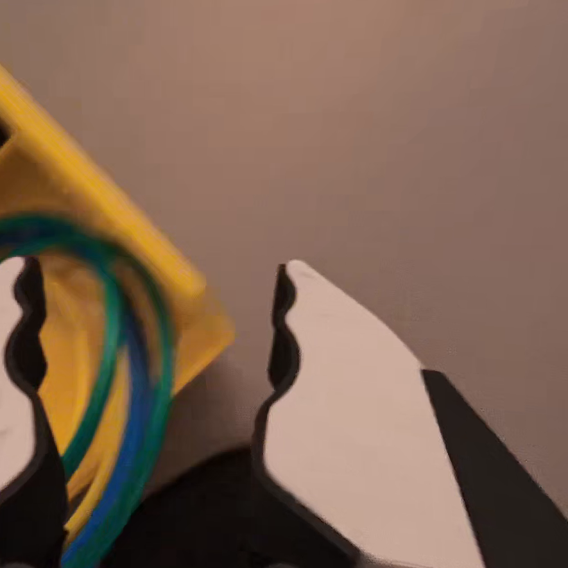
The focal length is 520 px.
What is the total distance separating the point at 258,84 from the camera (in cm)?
25.2

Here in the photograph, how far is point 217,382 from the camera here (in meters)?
0.240

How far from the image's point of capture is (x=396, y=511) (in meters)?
0.072

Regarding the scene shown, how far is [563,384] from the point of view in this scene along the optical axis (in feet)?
0.820

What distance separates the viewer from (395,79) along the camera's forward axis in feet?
0.838

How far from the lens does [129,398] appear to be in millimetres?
173

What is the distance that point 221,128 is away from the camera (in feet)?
0.816

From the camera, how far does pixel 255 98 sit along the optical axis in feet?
0.823
